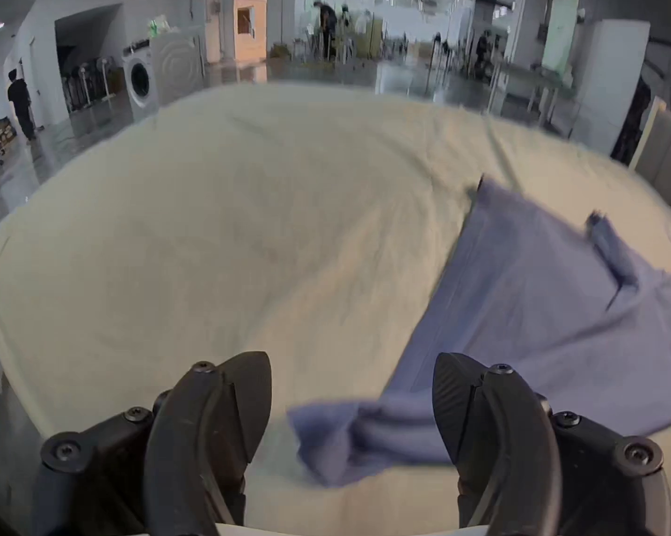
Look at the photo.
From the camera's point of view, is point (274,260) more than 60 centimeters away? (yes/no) no
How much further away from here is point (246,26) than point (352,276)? Roughly 439.9 centimeters farther from the camera.
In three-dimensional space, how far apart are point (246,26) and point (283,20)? Around 108.5 centimeters, point to point.
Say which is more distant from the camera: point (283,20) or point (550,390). Point (283,20) is further.
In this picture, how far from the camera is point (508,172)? Its depth is about 44.1 centimeters.
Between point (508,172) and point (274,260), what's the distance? Around 48.2 centimeters, point to point.
